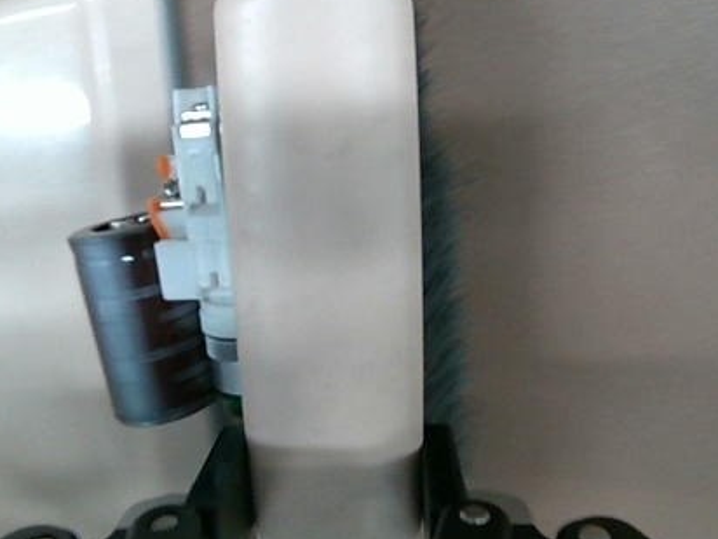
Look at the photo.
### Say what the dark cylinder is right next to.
A light grey fitting with orange parts

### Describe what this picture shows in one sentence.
A close-up view shows a long, pale, rounded object in front of black gripper parts, with a light grey fitting and a dark cylinder on its left and dark bristle-like fuzz along its right edge.

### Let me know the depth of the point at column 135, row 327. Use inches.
approx. 6.1 inches

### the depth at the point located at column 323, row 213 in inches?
approx. 4.8 inches

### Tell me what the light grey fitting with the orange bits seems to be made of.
It seems to be made mostly of plastic.

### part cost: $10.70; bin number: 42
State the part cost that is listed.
$10.70

